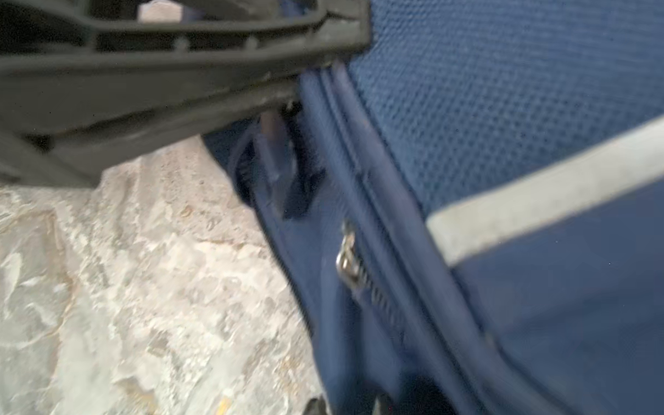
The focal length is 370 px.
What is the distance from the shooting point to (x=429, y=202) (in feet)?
0.249

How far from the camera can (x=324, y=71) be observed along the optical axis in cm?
9.5

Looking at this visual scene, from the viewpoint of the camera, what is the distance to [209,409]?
17.8 centimetres

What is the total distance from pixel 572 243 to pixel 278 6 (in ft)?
0.289

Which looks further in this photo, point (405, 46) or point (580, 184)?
point (405, 46)

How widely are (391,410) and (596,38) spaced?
0.280 feet

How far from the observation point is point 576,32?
7.2 cm

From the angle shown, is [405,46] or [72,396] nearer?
[405,46]

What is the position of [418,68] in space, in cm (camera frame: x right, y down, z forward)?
(2.0, -3.0, 8.4)

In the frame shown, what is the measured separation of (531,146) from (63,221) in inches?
11.20

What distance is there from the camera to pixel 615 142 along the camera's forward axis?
6.3 cm

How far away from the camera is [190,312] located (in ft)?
0.664

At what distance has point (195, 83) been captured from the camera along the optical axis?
8.0 cm

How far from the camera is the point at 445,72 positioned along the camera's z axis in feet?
0.264

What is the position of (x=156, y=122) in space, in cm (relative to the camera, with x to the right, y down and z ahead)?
(-4.1, -1.9, 9.0)

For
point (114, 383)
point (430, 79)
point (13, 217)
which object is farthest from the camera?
point (13, 217)

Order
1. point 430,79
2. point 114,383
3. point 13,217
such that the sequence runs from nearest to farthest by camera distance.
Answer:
point 430,79, point 114,383, point 13,217

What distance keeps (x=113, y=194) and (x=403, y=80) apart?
23.4 centimetres

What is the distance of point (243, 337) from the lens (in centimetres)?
18.9

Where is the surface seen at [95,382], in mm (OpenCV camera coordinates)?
(-122, 86, 198)

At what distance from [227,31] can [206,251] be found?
6.19 inches

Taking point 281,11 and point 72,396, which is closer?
point 281,11

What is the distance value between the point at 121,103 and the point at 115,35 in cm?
1.3
